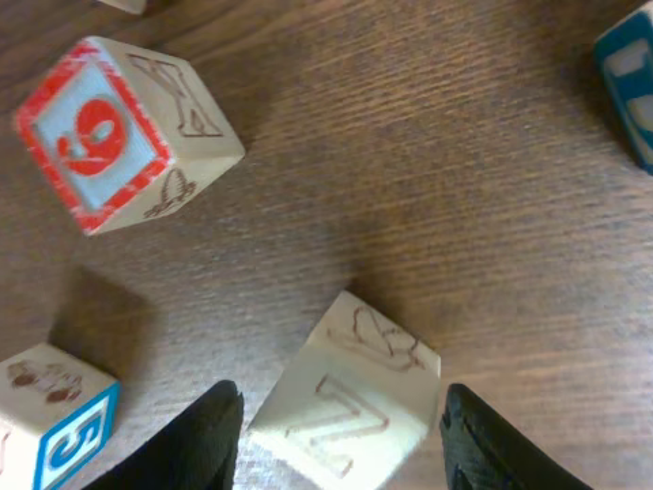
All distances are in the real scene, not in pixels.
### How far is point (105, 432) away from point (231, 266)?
approximately 8 cm

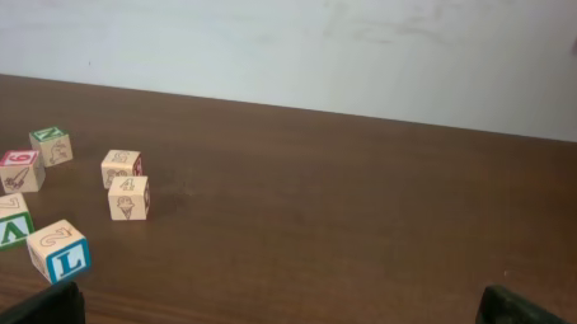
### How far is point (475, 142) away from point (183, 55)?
approximately 44 cm

